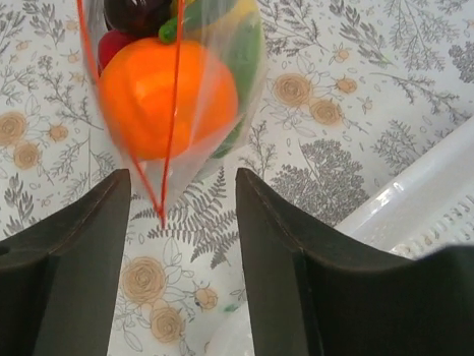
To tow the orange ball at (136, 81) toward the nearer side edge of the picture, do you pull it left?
Yes.
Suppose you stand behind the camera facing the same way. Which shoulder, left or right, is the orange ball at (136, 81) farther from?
Right.
